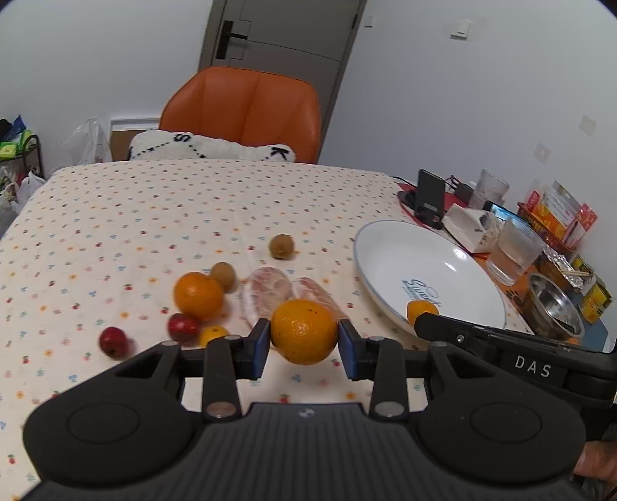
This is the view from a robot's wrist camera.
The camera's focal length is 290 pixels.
Operator: Which is the far one, the point at 282,52 or the point at 299,375?
Robot: I'd go with the point at 282,52.
Operator: Which is the far one, the point at 375,31 or the point at 425,54?
Robot: I'd go with the point at 375,31.
Operator: Which is the far one, the point at 353,119 or the point at 445,83?
Robot: I'd go with the point at 353,119.
